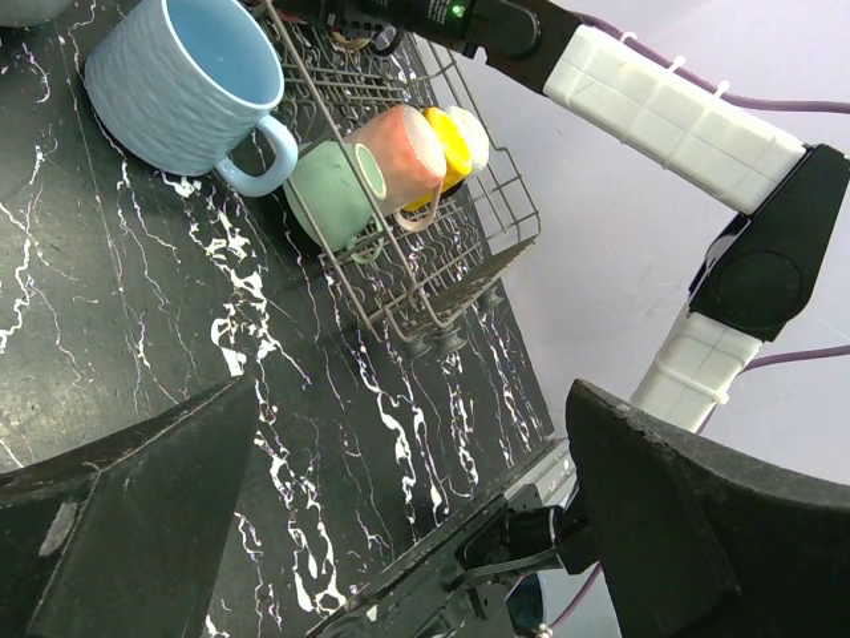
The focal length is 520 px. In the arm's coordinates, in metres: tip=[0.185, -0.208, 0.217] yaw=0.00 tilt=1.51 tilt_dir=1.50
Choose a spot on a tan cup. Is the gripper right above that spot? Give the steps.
Tan cup: pixel (405, 146)
Where the gripper would land: (72, 503)
Error right in the picture ≈ 0.118 m
Error up in the picture ≈ 0.319 m
Picture right, in the arm's axes = (cos(yaw), sin(yaw)) = (cos(0.00), sin(0.00)) = (1.000, 0.000)
Picture up, in the arm's axes = (-sin(yaw), cos(yaw)) = (0.000, 1.000)
Move = error right · picture right + error up · picture up = 0.118 · (1.000, 0.000) + 0.319 · (0.000, 1.000) = (0.118, 0.319) m
Target = tip + move = (0.185, -0.208) + (0.118, 0.319) = (0.303, 0.111) m
Distance to move = √(0.118² + 0.319²) = 0.340 m
Lined up (within 0.02 m)? 0.340 ≥ 0.02, so no
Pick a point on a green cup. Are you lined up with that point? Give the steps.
Green cup: pixel (326, 182)
Where the gripper would land: (72, 503)
Error right in the picture ≈ 0.071 m
Error up in the picture ≈ 0.255 m
Picture right, in the arm's axes = (cos(yaw), sin(yaw)) = (cos(0.00), sin(0.00)) = (1.000, 0.000)
Picture up, in the arm's axes = (-sin(yaw), cos(yaw)) = (0.000, 1.000)
Move = error right · picture right + error up · picture up = 0.071 · (1.000, 0.000) + 0.255 · (0.000, 1.000) = (0.071, 0.255) m
Target = tip + move = (0.185, -0.208) + (0.071, 0.255) = (0.256, 0.047) m
Distance to move = √(0.071² + 0.255²) = 0.265 m
Lined up (within 0.02 m)? 0.265 ≥ 0.02, so no
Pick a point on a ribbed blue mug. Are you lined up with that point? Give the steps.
Ribbed blue mug: pixel (181, 80)
Where the gripper would land: (72, 503)
Error right in the picture ≈ -0.055 m, after correcting for the viewing angle (in raw pixels, the point is right of the landing spot)
Error up in the picture ≈ 0.220 m
Picture right, in the arm's axes = (cos(yaw), sin(yaw)) = (cos(0.00), sin(0.00)) = (1.000, 0.000)
Picture up, in the arm's axes = (-sin(yaw), cos(yaw)) = (0.000, 1.000)
Move = error right · picture right + error up · picture up = -0.055 · (1.000, 0.000) + 0.220 · (0.000, 1.000) = (-0.055, 0.220) m
Target = tip + move = (0.185, -0.208) + (-0.055, 0.220) = (0.130, 0.012) m
Distance to move = √((-0.055)² + 0.220²) = 0.227 m
Lined up (within 0.02 m)? 0.227 ≥ 0.02, so no
